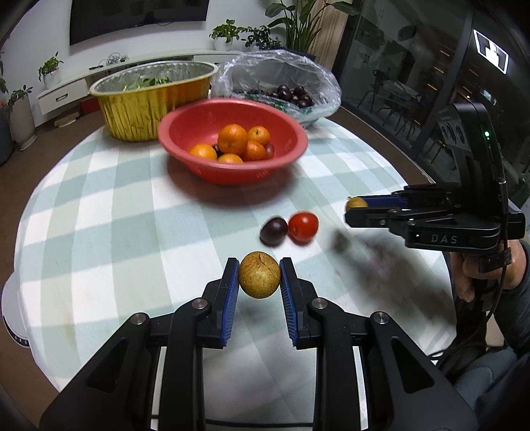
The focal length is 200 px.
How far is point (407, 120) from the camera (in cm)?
180.2
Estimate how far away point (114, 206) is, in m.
0.199
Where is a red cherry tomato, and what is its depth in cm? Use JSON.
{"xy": [303, 227], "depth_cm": 20.2}
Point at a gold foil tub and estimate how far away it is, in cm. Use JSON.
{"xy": [132, 105], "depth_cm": 22.5}
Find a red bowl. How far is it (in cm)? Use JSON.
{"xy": [185, 133], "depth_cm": 27.3}
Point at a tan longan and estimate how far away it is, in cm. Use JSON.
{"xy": [259, 279], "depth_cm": 10.4}
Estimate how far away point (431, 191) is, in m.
0.150
